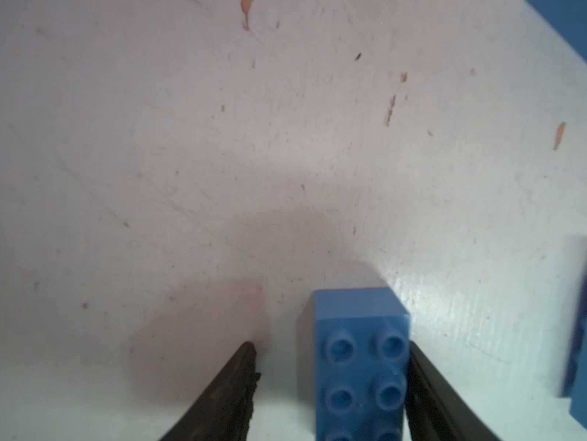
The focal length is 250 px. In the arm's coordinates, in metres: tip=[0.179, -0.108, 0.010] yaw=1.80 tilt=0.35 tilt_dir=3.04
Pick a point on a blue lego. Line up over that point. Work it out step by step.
Blue lego: pixel (361, 319)
Where the gripper would land: (326, 359)
Offset right in the picture ≈ 0.009 m
Offset up in the picture ≈ 0.022 m
Picture right, in the arm's axes = (cos(yaw), sin(yaw)) = (cos(1.80), sin(1.80)) = (-0.227, 0.974)
Picture up, in the arm's axes = (-sin(yaw), cos(yaw)) = (-0.974, -0.227)
Move = offset right × picture right + offset up × picture up = 0.009 × (-0.227, 0.974) + 0.022 × (-0.974, -0.227) = (-0.023, 0.004) m
New position = tip + move = (0.179, -0.108) + (-0.023, 0.004) = (0.156, -0.104) m
Distance to move = √((-0.023)² + 0.004²) = 0.023 m
Already lined up (within 0.02 m)? 0.023 ≥ 0.02, so no
